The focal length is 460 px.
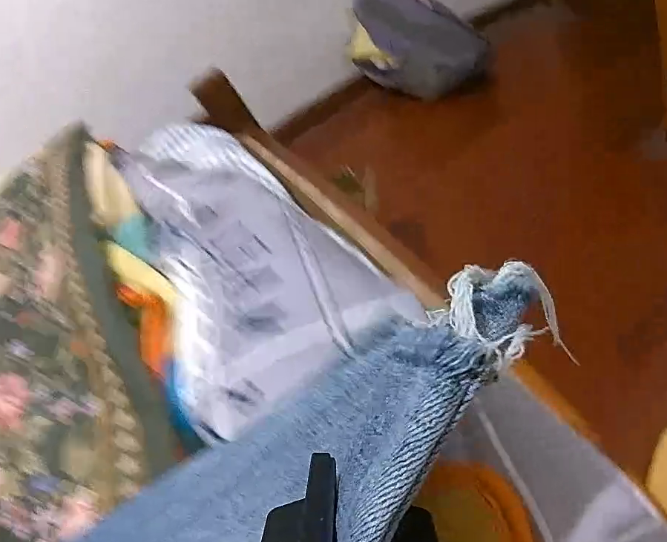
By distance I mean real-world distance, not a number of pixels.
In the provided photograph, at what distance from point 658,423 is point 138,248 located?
2.490ft

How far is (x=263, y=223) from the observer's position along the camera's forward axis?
1.168ft

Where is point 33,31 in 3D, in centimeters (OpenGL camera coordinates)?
(-86.8, 76.3, -100.6)

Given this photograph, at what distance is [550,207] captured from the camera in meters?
0.93

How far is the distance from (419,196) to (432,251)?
0.19 meters

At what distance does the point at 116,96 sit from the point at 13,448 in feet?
4.09

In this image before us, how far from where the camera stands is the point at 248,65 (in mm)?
1398

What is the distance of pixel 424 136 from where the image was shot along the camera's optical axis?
1268mm

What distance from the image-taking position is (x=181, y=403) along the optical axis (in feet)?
0.90

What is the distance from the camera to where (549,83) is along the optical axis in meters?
1.23

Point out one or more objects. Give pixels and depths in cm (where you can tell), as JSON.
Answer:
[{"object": "wooden floor", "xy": [579, 179], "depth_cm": 94.3}, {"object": "frayed hem", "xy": [493, 313]}]

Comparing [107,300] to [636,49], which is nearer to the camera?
[107,300]

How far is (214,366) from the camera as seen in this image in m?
0.28

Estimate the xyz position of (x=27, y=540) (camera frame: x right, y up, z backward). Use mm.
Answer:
(-235, -187, -241)

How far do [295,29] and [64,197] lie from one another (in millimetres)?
1191

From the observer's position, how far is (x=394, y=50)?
1311mm

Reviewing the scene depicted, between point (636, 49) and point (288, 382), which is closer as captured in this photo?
point (288, 382)
